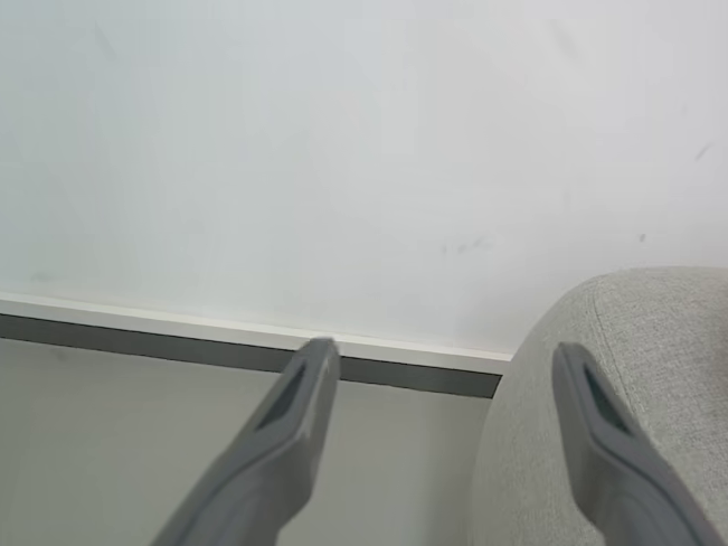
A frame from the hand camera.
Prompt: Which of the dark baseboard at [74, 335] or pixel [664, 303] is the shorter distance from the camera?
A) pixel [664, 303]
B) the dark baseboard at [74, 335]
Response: A) pixel [664, 303]

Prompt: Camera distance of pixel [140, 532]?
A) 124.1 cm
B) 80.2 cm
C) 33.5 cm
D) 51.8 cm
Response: D) 51.8 cm

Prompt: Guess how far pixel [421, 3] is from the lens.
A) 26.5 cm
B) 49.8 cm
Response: B) 49.8 cm

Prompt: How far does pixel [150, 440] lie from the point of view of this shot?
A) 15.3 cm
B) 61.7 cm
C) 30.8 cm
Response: B) 61.7 cm

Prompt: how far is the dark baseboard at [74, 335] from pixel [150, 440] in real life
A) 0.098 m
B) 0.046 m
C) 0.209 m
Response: C) 0.209 m

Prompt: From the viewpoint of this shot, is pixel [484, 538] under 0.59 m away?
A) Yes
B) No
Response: A) Yes

